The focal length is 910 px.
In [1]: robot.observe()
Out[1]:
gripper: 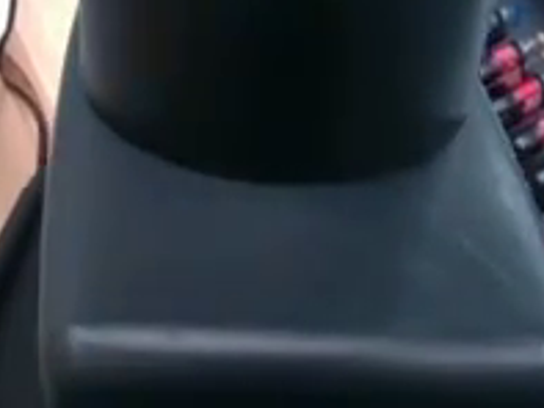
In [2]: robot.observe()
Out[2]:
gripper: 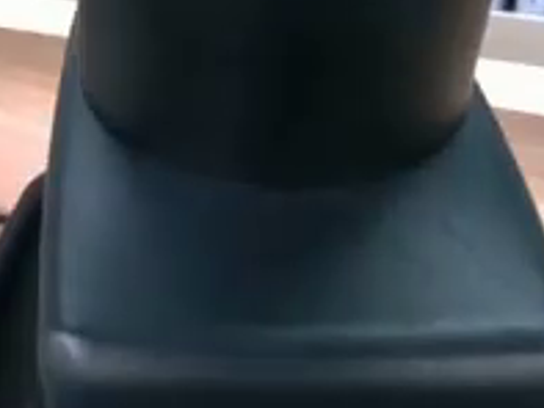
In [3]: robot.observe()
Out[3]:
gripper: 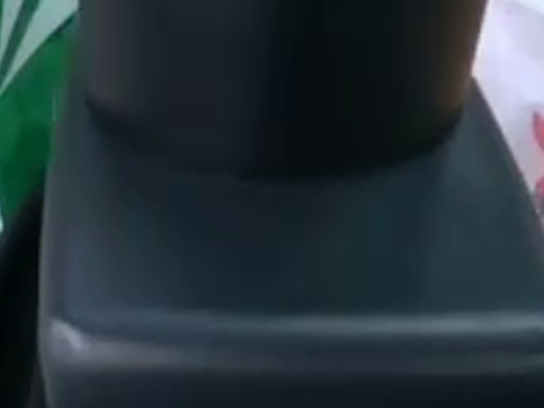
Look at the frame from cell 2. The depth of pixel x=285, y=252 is 6.6 cm.
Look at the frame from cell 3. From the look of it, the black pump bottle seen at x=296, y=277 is 6.5 cm from the camera.
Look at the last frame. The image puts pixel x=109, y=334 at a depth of 5.9 cm.
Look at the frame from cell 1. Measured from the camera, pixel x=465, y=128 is 8.0 cm away.
